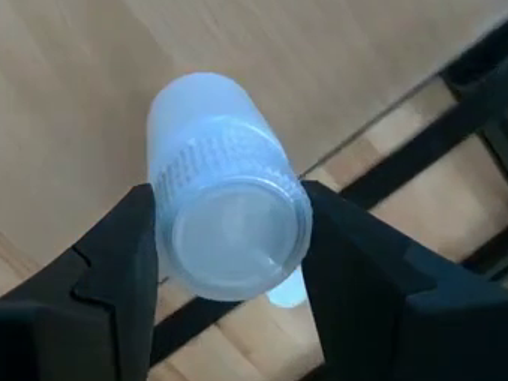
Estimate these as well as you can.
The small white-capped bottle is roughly 1 inch across.
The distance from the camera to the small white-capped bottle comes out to 4 inches.
